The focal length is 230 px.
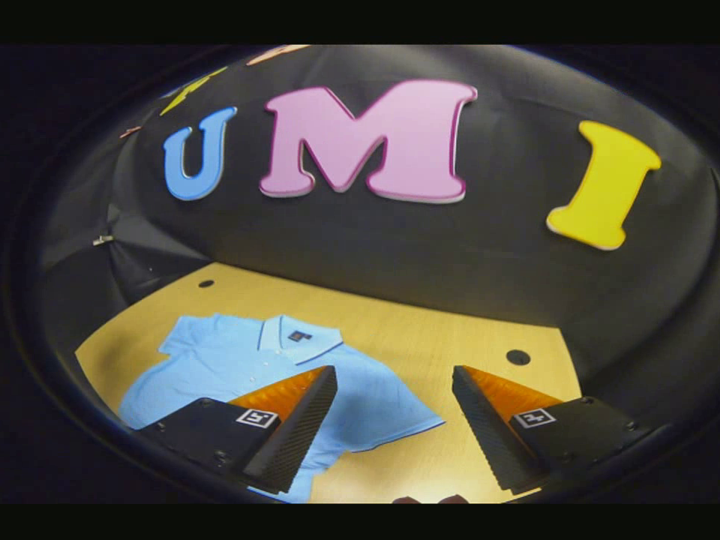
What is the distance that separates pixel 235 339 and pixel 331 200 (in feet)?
1.177

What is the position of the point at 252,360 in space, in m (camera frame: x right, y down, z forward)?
(-0.203, 0.176, 0.342)

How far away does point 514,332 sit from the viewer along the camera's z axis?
434 mm

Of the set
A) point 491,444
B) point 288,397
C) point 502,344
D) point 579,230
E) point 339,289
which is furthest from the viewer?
point 339,289

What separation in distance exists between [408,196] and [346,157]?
132 millimetres

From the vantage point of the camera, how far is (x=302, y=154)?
35.1 cm

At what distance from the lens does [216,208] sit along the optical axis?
0.501 meters

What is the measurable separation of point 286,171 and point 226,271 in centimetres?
43.4

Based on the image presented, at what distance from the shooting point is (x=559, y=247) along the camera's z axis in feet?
0.964

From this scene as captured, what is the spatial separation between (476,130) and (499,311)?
450mm

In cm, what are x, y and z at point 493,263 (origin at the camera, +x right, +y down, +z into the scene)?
(25.4, -1.9, 38.5)

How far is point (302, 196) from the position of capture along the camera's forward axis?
16.36 inches

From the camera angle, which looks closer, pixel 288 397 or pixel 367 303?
pixel 288 397

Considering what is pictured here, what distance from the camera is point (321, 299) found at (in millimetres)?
543

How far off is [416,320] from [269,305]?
34.8 centimetres

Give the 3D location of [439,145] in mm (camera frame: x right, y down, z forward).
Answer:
(109, -218, 276)

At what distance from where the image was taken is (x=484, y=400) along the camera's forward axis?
8.1 centimetres

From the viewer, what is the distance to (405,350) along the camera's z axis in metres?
0.406

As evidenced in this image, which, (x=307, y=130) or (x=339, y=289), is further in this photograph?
(x=339, y=289)

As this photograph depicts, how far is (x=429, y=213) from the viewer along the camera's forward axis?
14.39 inches

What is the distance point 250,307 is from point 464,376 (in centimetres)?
50.7

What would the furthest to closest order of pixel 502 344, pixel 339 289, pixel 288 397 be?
pixel 339 289
pixel 502 344
pixel 288 397
